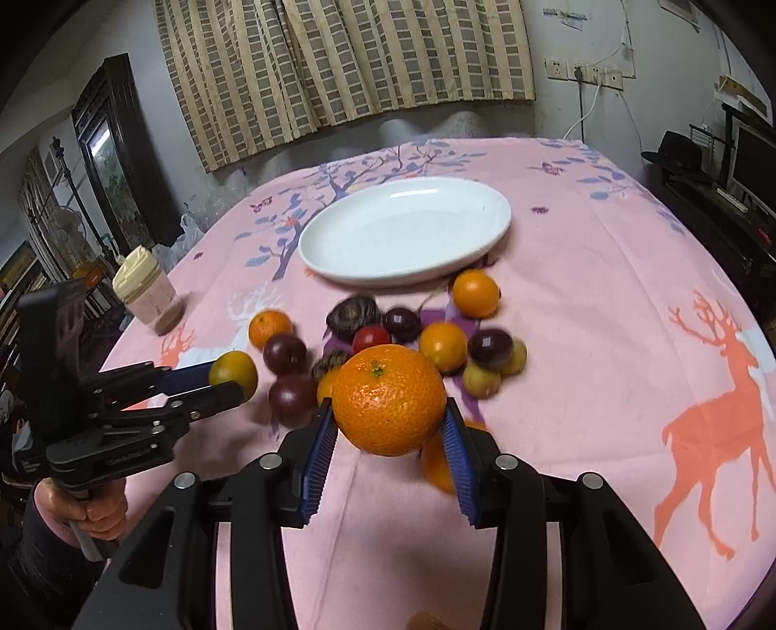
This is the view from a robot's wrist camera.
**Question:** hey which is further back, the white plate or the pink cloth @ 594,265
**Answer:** The white plate, I'd say.

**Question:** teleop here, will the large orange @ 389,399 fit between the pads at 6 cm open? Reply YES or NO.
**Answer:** YES

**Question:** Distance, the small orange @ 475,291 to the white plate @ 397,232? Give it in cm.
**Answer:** It comes to 17.7 cm.

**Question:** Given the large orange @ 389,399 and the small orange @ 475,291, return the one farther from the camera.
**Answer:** It's the small orange.

